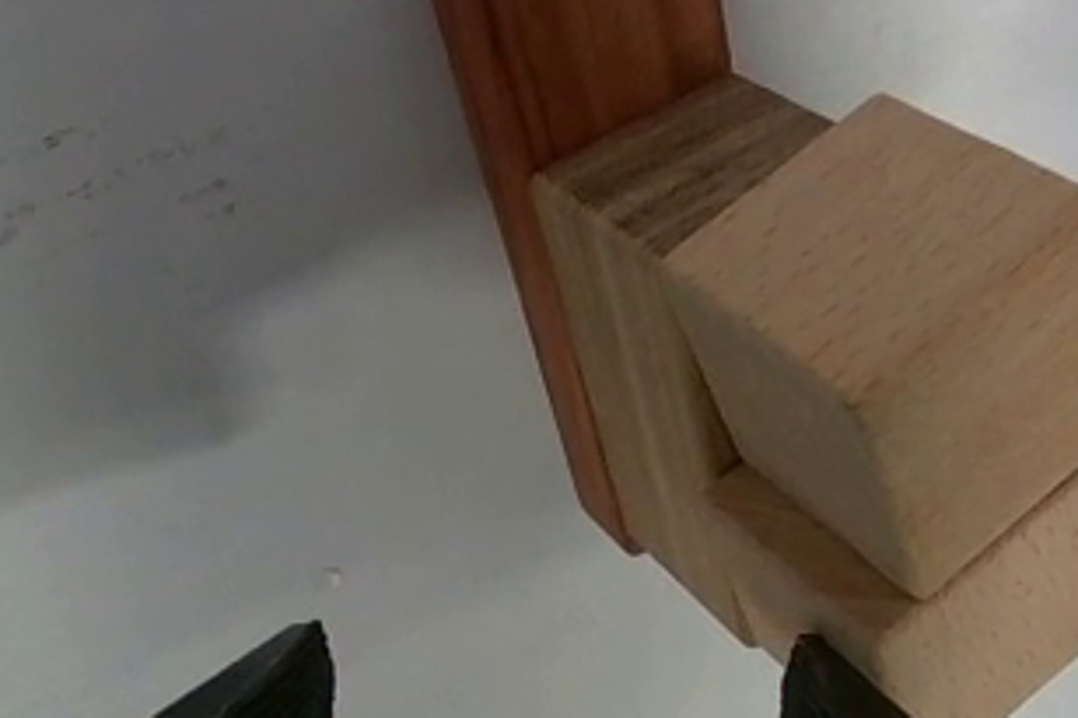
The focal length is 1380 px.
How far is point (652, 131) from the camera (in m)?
0.156
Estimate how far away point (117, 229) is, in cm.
14.8
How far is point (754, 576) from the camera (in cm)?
15.6
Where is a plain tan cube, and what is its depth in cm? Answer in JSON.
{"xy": [897, 313], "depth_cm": 11.7}
